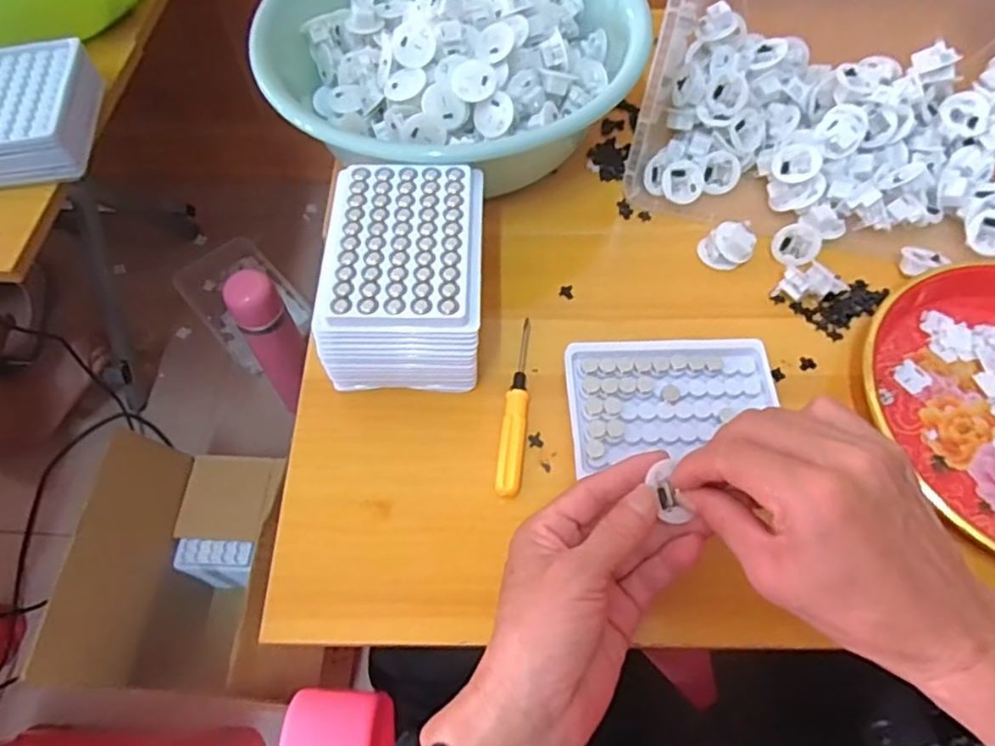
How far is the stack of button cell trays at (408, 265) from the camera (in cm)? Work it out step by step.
Edges: (397, 164), (397, 389)
Real size across the view: about 15.1 cm
Size in pixels = 389 - 164 = 225 px
Focal length: about 640 px
Distance from the camera = focal length * real size / size in pixels = 640 * 15.1 / 225 = 43.0 cm
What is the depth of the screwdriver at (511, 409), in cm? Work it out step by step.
Edges: (527, 317), (506, 498)
Real size across the view: about 12.1 cm
Size in pixels = sqrt((527 - 506)^2 + (498 - 317)^2) = 182 px
Distance from the camera = focal length * real size / size in pixels = 640 * 12.1 / 182 = 42.5 cm
